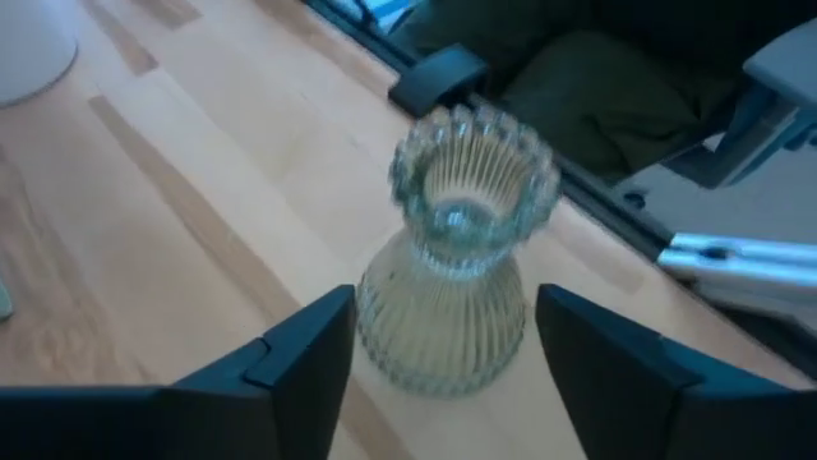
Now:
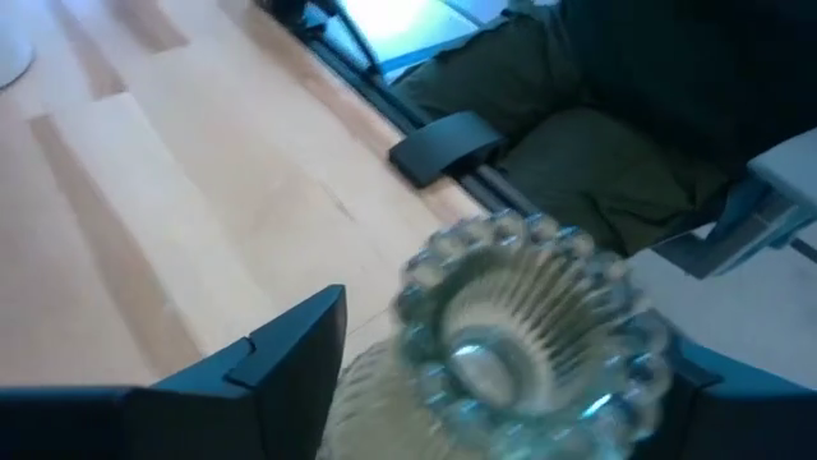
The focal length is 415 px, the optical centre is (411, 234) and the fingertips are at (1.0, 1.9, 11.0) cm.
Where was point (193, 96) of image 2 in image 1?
[215, 64]
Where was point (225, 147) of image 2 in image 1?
[250, 105]
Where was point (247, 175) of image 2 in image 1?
[272, 127]
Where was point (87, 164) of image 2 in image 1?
[144, 132]
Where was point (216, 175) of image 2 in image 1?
[248, 130]
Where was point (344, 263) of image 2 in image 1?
[362, 190]
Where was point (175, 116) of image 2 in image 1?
[204, 84]
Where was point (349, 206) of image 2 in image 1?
[360, 143]
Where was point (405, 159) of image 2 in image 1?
[401, 95]
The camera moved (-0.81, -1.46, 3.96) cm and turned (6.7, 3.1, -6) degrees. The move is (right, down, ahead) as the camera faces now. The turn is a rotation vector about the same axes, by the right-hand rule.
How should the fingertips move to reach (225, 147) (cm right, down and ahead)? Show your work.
In image 1: (250, 105)
Lens distortion: small, but the parallax is too slight for a reliable depth
Depth: about 20.8 cm
Right of the camera = (x - centre x) * depth / focal length = (225 - 411) * 20.8 / 415 = -9.3 cm
Down from the camera = (y - centre y) * depth / focal length = (147 - 234) * 20.8 / 415 = -4.4 cm
Offset = (right, down, depth) - fingertips = (-9.3, -4.4, 20.8) - (1.0, 1.9, 11.0) = (-10.3, -6.3, 9.8) cm
Is that point where the fingertips would close? no
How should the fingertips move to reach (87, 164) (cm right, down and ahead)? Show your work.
In image 1: (144, 132)
Lens distortion: small
With the camera's turn undone = (144, 132) rotated by (-6.7, -3.1, 6) degrees = (129, 151)
Shift in x = 129 - 87 = 42 px
Pixels from centre = 129 - 411 = -282 px
Depth = (focal length * move right - pixels from centre * move ahead) / shift = (415 * (-0.81) - (-282) * 3.96) / 42 = (-336.15 - (-1116.72)) / 42 = 780.57 / 42 = 18.6 cm
Right of the camera: about -14.7 cm
Down from the camera: about -3.2 cm
Offset = (right, down, depth) - fingertips = (-14.7, -3.2, 18.6) - (1.0, 1.9, 11.0) = (-15.7, -5.1, 7.6) cm
Is that point where the fingertips would close? no
